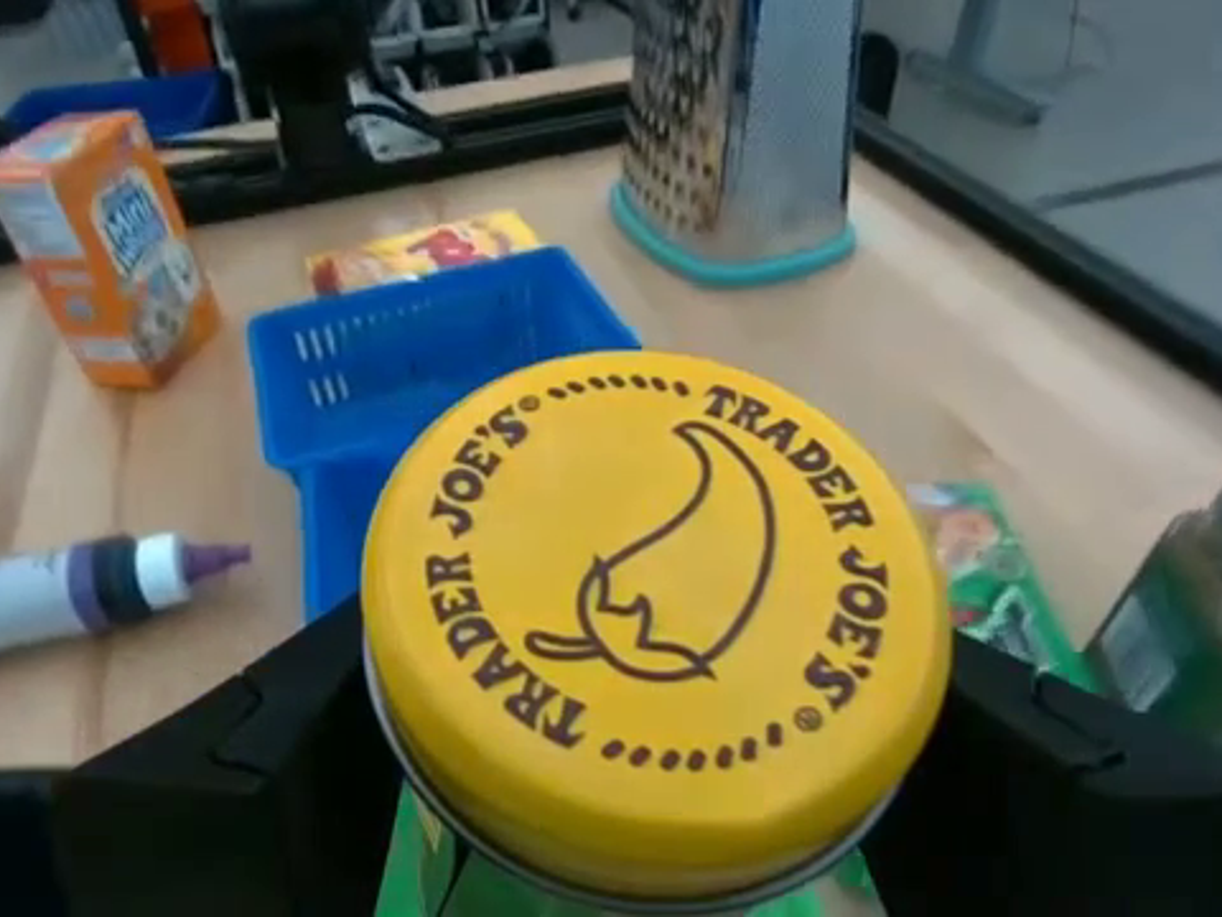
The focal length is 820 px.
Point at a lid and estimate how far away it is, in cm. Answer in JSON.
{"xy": [653, 587], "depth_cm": 6.3}
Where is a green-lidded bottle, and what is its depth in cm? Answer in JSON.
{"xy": [1213, 645], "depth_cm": 20.2}
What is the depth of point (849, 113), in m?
0.432
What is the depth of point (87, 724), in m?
0.291
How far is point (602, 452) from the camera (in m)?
0.070
